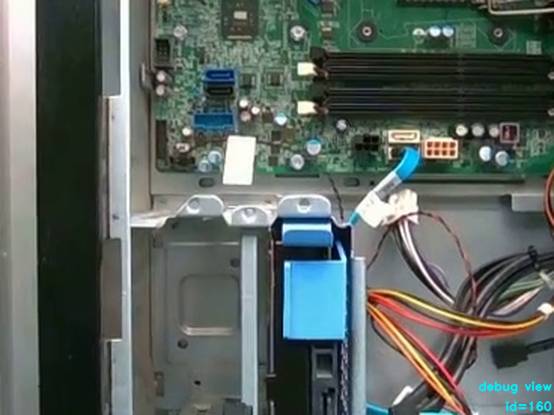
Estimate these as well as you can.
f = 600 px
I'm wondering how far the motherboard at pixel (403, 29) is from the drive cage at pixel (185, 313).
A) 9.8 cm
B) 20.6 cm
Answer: B)
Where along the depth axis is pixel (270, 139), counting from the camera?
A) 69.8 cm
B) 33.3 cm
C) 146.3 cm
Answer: B)
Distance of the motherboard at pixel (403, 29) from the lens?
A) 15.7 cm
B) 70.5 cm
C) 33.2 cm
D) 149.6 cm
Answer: C)
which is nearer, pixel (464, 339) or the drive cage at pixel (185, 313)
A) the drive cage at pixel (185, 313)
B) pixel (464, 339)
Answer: B)
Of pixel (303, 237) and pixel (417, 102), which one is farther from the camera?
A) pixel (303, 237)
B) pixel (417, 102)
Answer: B)
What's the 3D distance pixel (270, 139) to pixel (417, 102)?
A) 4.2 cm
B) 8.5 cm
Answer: B)
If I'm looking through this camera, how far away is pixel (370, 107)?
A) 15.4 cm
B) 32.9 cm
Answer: B)
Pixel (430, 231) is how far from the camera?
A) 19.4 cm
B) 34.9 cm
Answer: B)
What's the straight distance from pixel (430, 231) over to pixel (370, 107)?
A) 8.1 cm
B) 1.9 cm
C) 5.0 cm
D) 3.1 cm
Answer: A)
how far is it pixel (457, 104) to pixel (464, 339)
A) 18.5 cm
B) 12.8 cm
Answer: B)
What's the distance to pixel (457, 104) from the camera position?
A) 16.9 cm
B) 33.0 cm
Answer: B)
